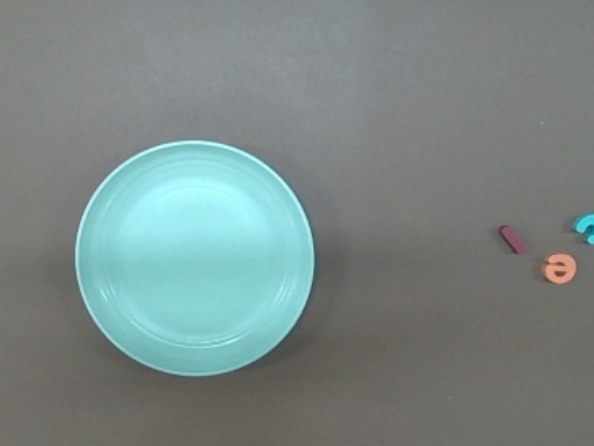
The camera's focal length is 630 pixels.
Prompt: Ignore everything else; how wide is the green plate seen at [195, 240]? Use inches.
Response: 7.7in

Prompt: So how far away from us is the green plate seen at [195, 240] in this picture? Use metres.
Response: 0.538m

